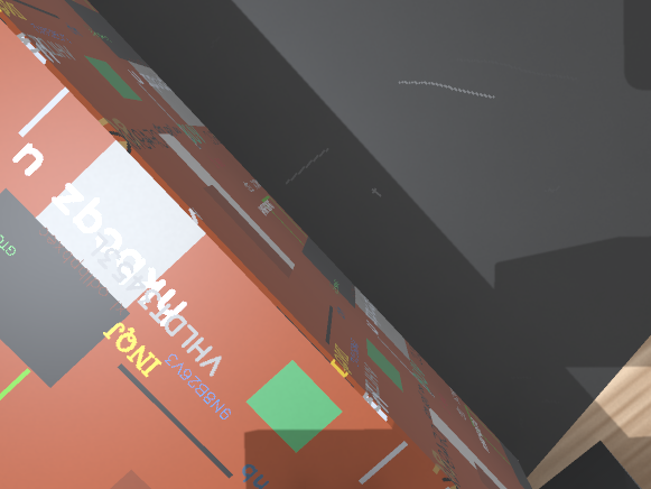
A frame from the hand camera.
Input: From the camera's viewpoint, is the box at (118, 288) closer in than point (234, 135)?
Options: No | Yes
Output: Yes
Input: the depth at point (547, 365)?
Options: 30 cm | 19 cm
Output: 19 cm
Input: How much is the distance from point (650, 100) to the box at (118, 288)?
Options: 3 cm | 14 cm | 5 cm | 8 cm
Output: 14 cm
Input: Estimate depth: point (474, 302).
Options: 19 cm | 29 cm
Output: 19 cm
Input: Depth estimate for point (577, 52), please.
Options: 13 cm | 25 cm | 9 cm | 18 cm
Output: 18 cm
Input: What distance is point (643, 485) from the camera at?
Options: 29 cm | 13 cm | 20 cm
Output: 20 cm
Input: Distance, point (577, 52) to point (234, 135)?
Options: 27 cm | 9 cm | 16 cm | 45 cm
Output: 9 cm
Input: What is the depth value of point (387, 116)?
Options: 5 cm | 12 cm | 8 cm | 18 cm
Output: 18 cm
